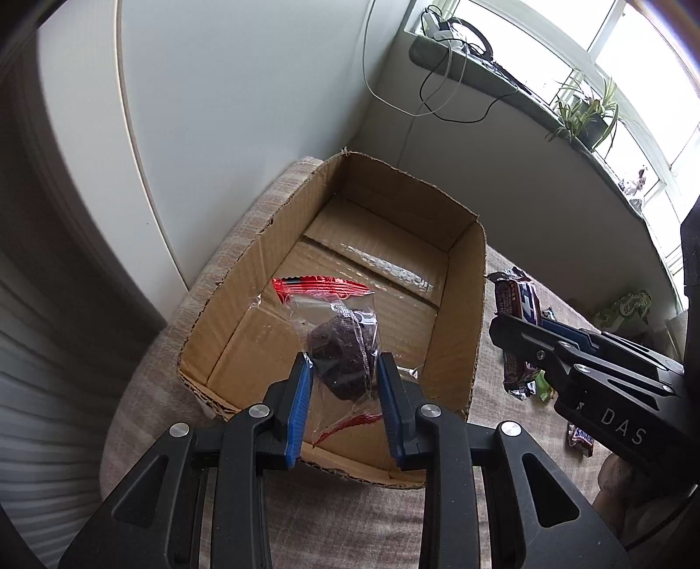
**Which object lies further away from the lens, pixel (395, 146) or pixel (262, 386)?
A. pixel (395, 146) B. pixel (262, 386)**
A

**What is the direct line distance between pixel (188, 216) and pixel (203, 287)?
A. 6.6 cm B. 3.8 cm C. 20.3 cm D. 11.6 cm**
A

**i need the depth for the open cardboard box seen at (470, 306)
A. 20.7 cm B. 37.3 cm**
A

